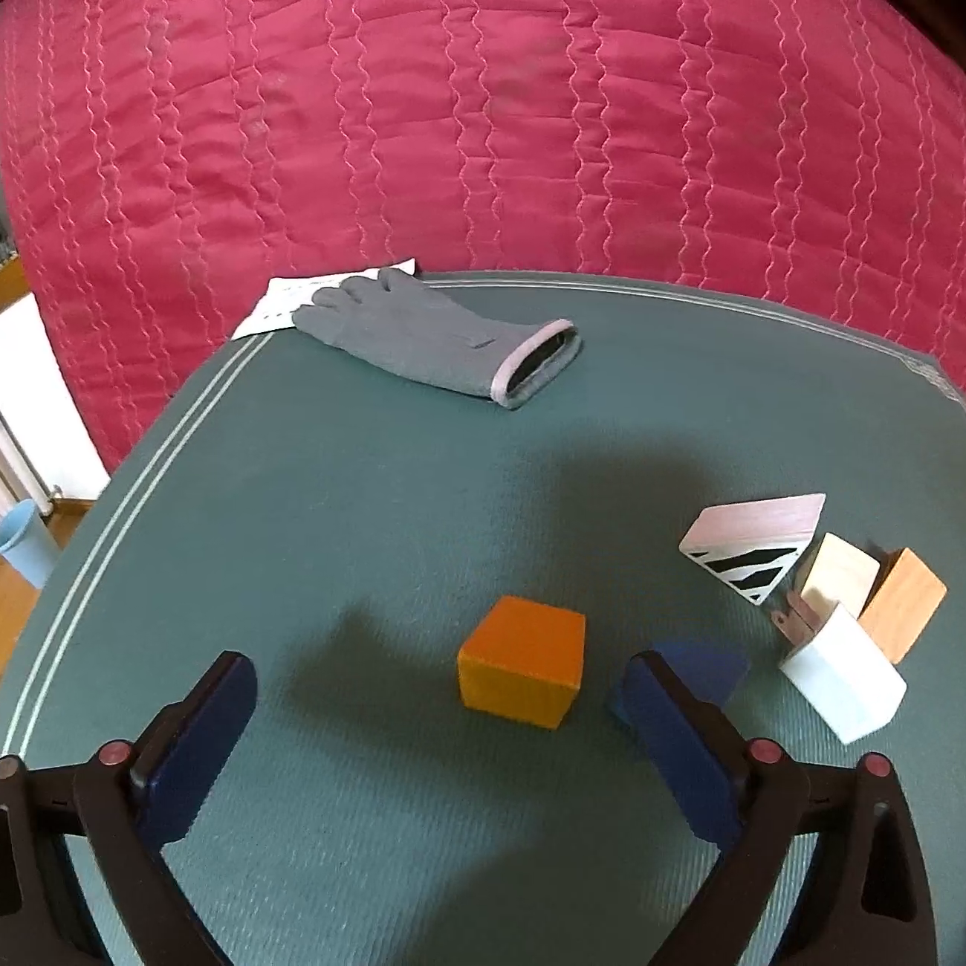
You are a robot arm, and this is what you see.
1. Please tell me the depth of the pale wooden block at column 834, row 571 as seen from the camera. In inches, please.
4.9 inches
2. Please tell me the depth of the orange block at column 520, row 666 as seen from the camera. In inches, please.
4.2 inches
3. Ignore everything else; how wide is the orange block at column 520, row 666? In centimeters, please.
3.0 centimeters
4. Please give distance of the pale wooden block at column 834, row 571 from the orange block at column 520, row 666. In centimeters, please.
12.9 centimeters
